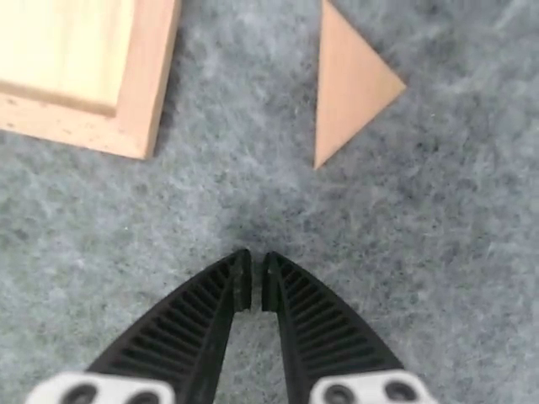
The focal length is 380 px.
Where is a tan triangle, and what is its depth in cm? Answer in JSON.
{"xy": [350, 80], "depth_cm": 10.9}
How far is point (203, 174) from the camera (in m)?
0.118
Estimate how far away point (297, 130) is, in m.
0.119
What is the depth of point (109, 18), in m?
0.107
